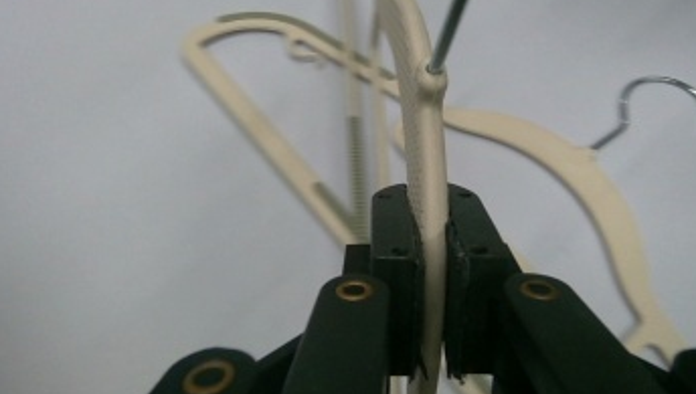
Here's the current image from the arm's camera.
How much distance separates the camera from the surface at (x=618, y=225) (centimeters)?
20.2 cm
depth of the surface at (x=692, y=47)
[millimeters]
242 mm
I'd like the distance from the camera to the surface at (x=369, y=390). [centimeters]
5.3 cm
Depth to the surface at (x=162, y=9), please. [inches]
11.4 in
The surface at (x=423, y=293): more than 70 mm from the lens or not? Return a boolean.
true
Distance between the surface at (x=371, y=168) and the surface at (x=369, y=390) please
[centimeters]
17.9 cm
